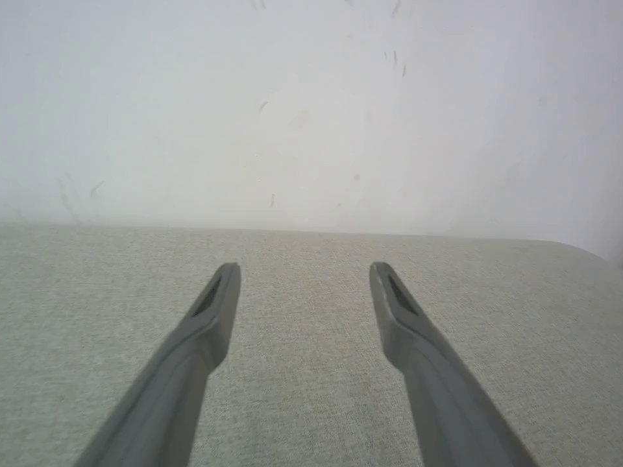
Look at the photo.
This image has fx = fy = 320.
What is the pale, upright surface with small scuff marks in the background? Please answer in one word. Wall
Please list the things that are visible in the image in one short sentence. A pair of gripper fingers, a greyish-beige textured surface and a scuffed white wall are visible.
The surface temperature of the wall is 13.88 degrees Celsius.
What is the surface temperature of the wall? 13.88 degrees Celsius
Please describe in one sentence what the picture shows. The picture shows two dark gripper fingers extending over an empty, greyish-beige textured surface in front of a pale wall with small marks.
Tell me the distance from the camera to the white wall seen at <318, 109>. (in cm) Depth: 43.0 centimetres.
